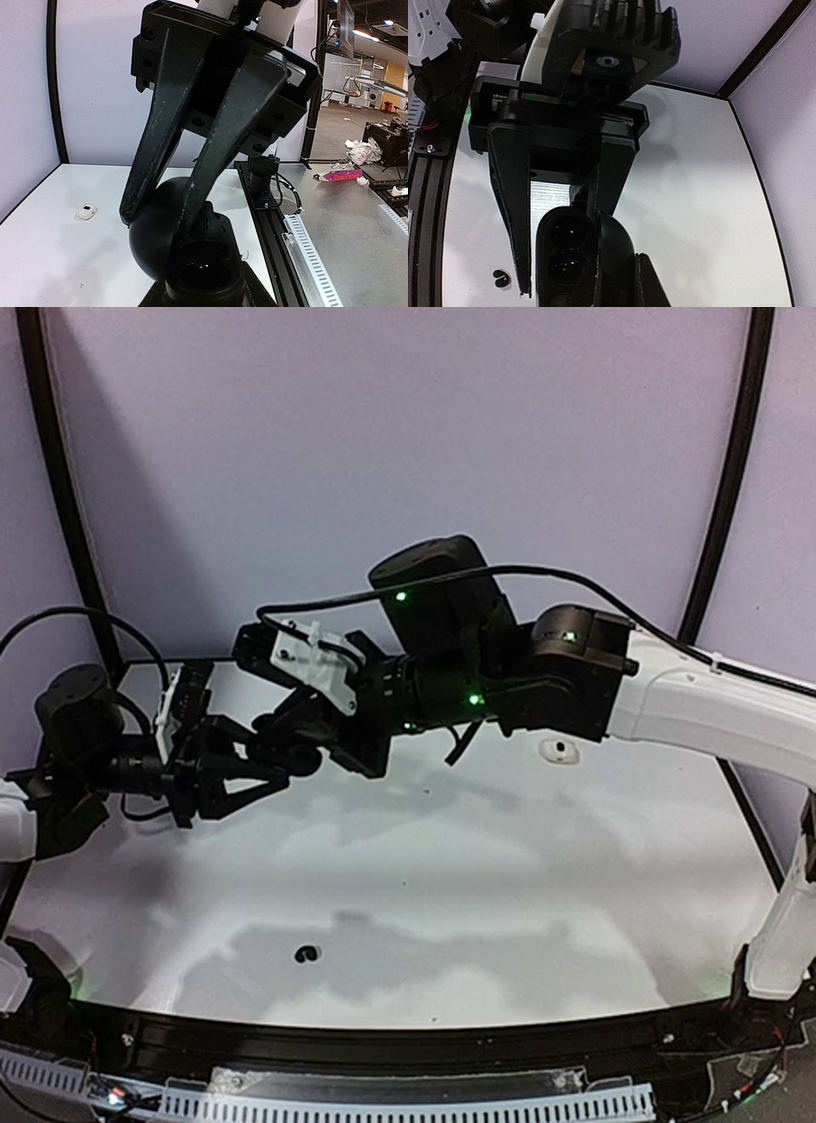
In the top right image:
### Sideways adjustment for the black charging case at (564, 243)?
25 millimeters to the left

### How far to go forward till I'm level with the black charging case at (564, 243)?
14 millimeters

